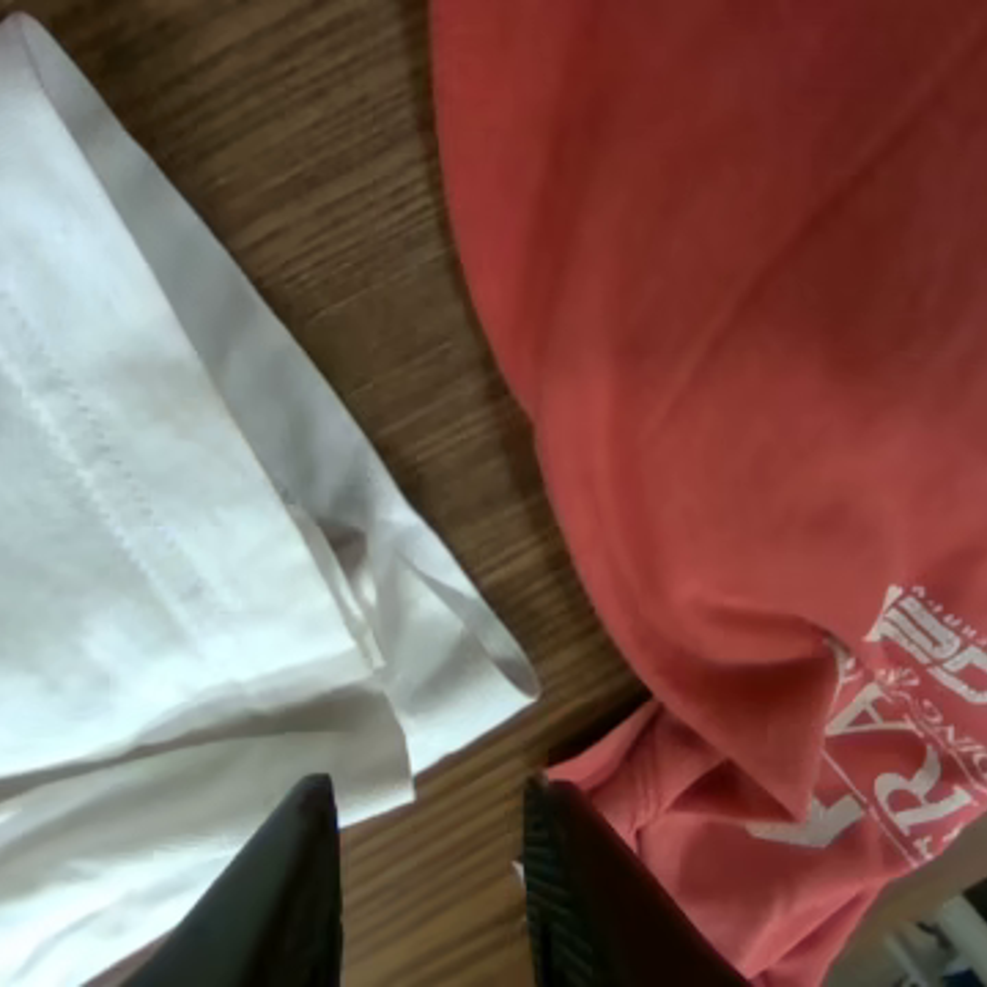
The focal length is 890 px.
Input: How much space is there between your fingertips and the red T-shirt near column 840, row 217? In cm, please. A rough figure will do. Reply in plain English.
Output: The separation between the fingertips and the red T-shirt measures 12 cm.
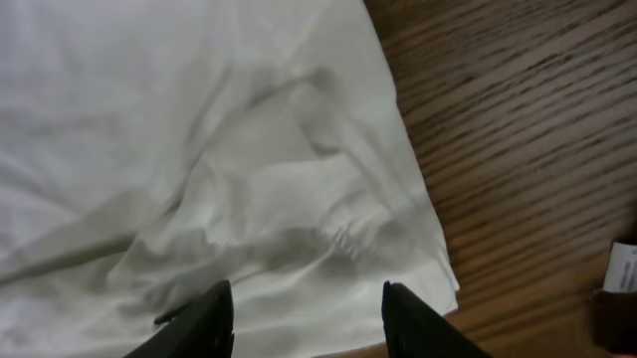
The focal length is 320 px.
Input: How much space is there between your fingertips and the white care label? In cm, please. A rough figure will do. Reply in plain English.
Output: The separation between the fingertips and the white care label measures 15 cm.
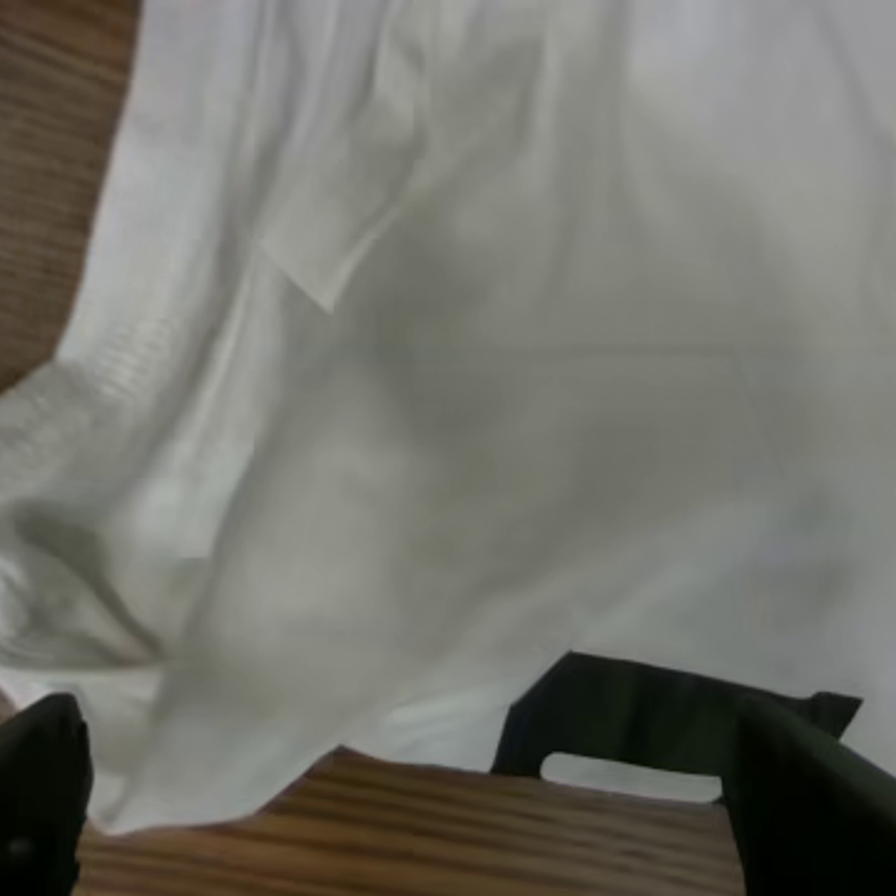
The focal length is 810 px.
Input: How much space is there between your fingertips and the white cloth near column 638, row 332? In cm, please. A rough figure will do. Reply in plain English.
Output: The separation between the fingertips and the white cloth measures 11 cm.
